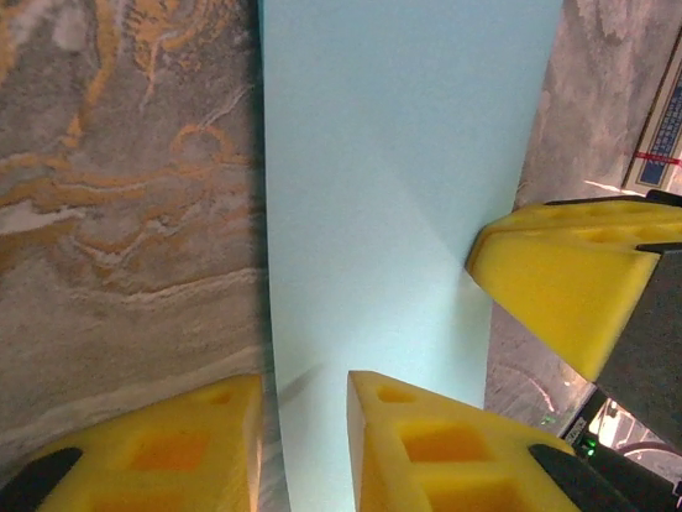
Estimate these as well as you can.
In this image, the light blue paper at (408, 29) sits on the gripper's right.
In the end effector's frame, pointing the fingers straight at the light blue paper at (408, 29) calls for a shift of 0.8 inches to the right and 2.5 inches up.
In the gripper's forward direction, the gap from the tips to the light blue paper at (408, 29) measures 1.1 inches.
